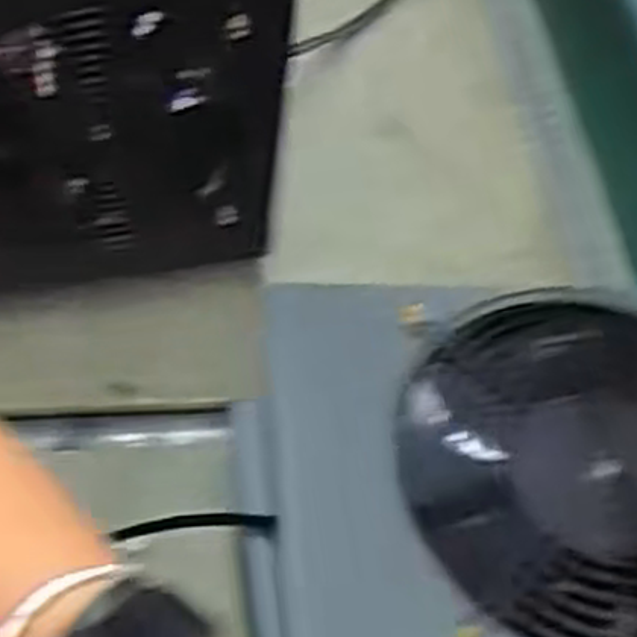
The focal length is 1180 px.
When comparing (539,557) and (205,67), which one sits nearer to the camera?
(539,557)

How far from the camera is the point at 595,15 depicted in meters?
1.342

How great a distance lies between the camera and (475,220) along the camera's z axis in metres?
0.964

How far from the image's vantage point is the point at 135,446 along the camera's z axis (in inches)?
32.54

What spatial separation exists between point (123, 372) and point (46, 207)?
0.139 meters

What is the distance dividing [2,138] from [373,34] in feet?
1.515

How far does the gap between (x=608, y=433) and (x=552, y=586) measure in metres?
0.095

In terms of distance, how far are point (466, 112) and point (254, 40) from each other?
351mm

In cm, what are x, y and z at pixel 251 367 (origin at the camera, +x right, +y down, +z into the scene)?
(-4.9, 3.5, 85.4)

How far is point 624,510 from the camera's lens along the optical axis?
1.784 feet

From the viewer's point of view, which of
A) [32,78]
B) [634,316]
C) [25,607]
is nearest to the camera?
[25,607]

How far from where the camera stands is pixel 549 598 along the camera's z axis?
502mm

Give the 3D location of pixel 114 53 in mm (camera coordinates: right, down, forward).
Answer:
(-122, -159, 695)

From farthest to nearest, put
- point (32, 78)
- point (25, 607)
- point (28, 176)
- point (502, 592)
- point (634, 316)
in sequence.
point (28, 176) → point (32, 78) → point (634, 316) → point (502, 592) → point (25, 607)

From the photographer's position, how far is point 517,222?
96.0cm

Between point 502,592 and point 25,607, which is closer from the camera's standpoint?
point 25,607

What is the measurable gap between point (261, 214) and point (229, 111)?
10.1cm

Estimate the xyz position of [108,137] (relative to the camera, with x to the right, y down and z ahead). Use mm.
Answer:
(-135, -117, 749)

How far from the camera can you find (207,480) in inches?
31.92

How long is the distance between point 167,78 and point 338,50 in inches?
15.84

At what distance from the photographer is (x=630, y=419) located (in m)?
0.575

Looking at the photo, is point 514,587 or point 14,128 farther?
point 14,128

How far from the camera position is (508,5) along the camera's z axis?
1.380 m
